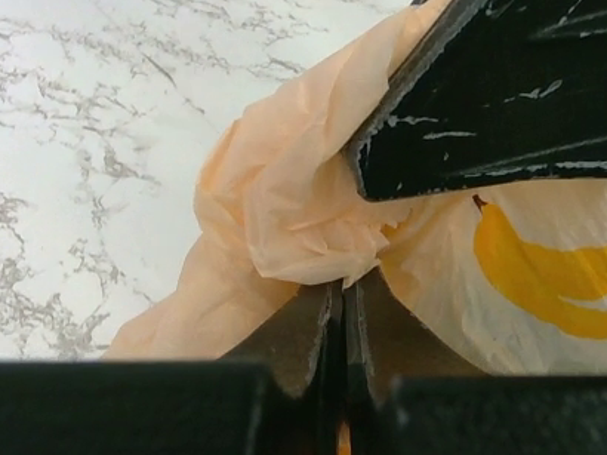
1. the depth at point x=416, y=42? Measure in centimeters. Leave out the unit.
9.4
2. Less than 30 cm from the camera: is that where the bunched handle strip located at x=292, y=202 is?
yes
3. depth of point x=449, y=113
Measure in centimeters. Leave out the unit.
8.0
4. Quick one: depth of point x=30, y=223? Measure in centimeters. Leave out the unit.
38.9
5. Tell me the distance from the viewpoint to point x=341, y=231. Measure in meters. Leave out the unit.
0.115
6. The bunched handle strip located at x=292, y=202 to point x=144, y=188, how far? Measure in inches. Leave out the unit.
12.0
